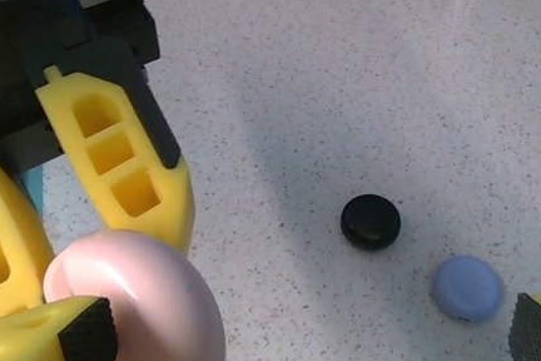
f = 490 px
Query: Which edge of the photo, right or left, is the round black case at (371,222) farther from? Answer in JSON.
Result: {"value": "left"}
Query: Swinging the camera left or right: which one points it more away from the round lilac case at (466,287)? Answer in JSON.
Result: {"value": "left"}
